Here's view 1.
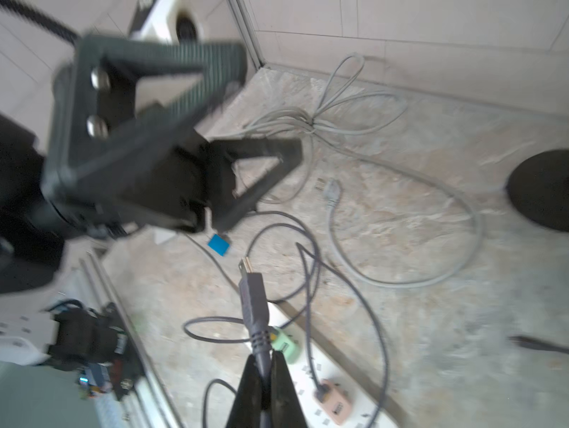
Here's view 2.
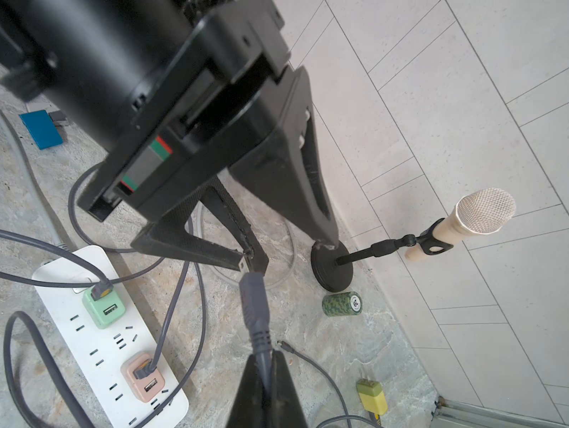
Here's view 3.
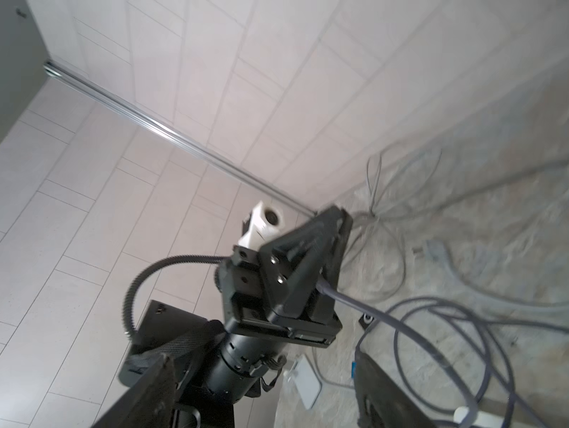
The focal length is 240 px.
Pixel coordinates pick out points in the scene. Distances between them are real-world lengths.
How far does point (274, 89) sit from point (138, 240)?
54.0 centimetres.
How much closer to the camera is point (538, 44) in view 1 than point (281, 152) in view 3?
36.9 centimetres.
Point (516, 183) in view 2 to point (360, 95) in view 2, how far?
28.6 centimetres.
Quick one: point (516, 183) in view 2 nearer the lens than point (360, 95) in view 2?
Yes.
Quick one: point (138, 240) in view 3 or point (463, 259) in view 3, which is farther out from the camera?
Point (138, 240) in view 3.
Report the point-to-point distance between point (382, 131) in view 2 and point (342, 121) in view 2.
8.5 centimetres.
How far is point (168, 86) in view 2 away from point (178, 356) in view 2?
34.7 centimetres.
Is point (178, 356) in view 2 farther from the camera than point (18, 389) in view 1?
No.
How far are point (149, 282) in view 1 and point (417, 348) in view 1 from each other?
52.7 centimetres.
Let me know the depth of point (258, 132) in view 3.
70.3 centimetres.
